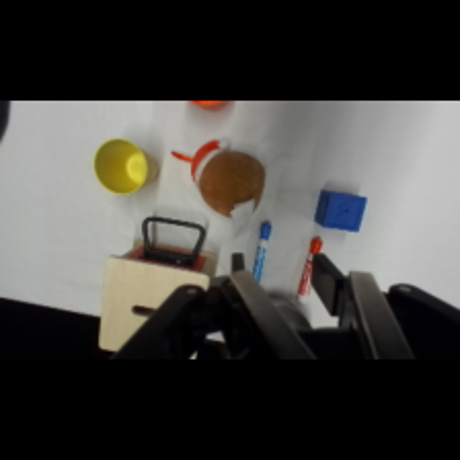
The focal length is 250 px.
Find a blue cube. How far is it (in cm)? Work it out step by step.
Location: (341, 212)
Opposite edges: (337, 229), (344, 193)
Size in pixels = √((344 - 337)² + (229 - 193)²) = 37 px
Actual size ≈ 5.5 cm
Depth = focal length · actual size / size in pixels = 250 · 5.5 / 37 = 37.2 cm
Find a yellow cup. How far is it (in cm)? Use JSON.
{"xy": [120, 165], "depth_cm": 41.1}
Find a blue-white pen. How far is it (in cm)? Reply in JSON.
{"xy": [265, 231], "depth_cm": 42.6}
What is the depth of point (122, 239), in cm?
45.8
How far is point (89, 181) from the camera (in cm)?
44.1
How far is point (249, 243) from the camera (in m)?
0.446
